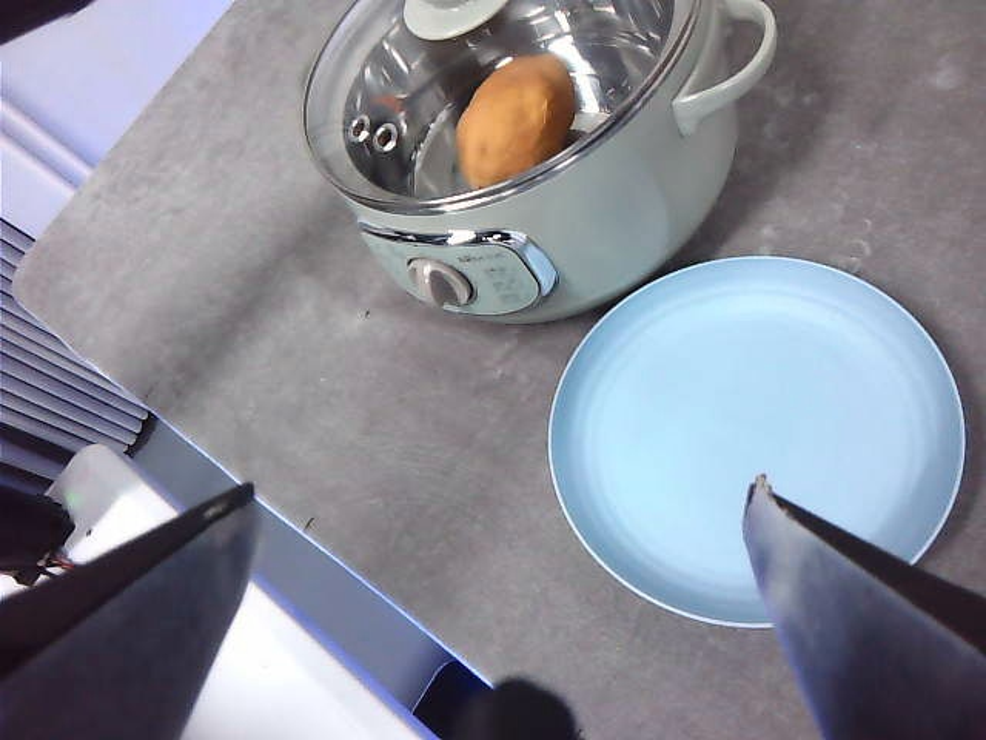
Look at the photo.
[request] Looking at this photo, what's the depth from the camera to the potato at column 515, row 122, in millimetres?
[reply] About 405 millimetres
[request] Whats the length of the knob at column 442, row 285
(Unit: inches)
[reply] About 1.5 inches
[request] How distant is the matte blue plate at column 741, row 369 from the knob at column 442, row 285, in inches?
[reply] About 6.8 inches
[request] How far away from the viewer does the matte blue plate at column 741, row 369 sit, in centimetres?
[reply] About 38.7 centimetres
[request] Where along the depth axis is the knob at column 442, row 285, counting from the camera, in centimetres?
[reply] About 38.9 centimetres
